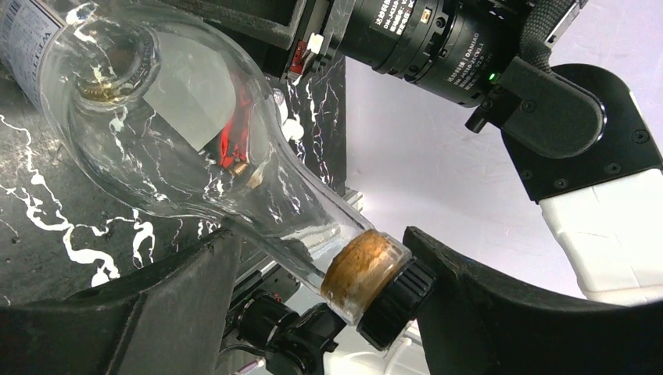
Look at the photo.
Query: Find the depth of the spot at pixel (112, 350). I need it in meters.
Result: Around 0.061 meters.
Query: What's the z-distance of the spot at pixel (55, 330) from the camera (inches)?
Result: Roughly 1.9 inches.
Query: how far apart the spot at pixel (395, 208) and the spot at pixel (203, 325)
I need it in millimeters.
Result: Around 515 millimeters.
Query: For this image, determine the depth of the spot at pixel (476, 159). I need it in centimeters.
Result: Estimated at 46.7 centimeters.
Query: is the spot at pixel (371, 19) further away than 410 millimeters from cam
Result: no
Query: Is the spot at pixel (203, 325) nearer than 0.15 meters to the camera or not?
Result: yes
